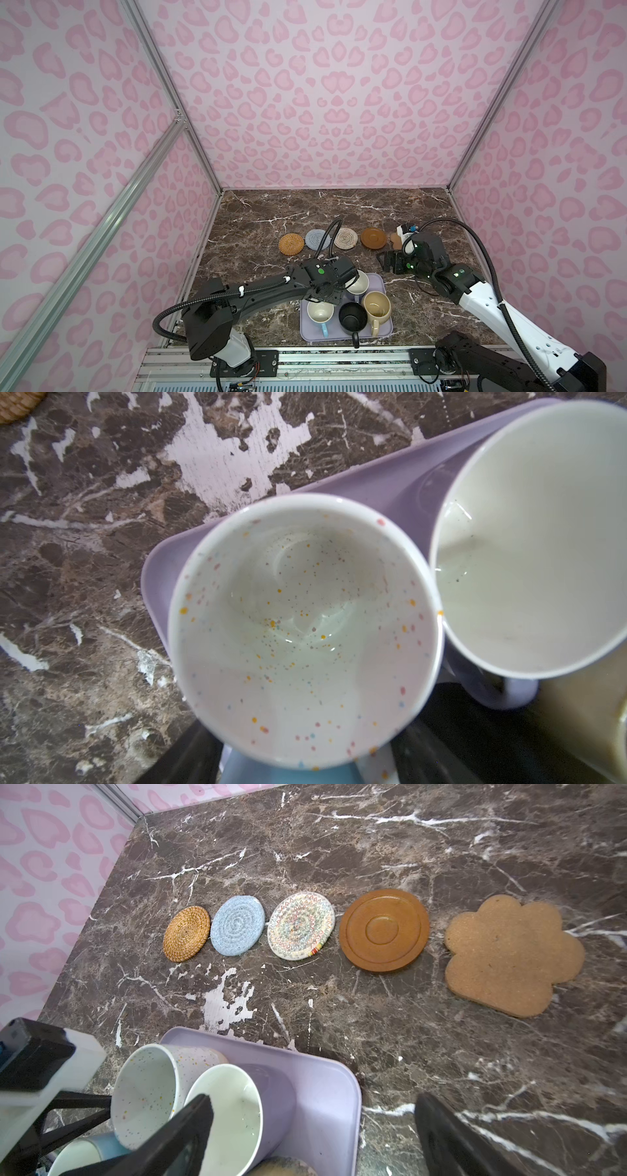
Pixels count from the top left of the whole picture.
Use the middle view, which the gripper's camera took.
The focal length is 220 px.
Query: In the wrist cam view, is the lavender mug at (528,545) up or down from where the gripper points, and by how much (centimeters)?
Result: 5.5 cm up.
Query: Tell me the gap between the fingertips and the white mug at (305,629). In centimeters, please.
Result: 6.0 cm.
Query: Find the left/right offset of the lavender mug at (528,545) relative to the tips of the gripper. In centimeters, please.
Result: 12.0 cm right.
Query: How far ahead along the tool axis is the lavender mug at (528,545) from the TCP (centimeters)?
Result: 5.0 cm.
